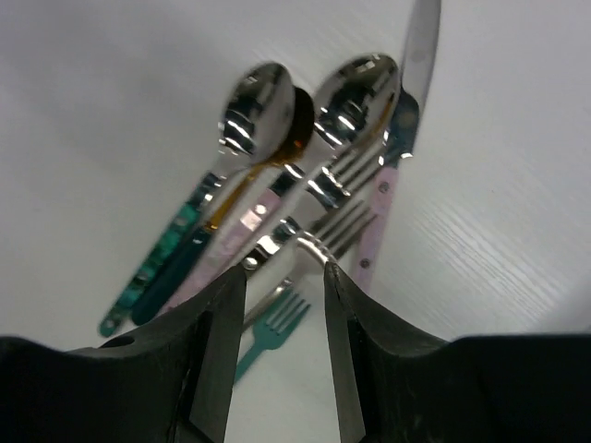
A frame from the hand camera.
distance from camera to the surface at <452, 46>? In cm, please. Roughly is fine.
Its depth is about 20 cm.

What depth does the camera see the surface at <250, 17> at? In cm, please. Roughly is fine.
Somewhere near 22 cm.

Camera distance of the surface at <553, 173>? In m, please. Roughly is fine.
That's 0.20 m.

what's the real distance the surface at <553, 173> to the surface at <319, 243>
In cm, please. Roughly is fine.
Looks like 14 cm.

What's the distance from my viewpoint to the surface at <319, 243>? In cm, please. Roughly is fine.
Looks like 22 cm.

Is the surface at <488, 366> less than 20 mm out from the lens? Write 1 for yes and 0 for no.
0

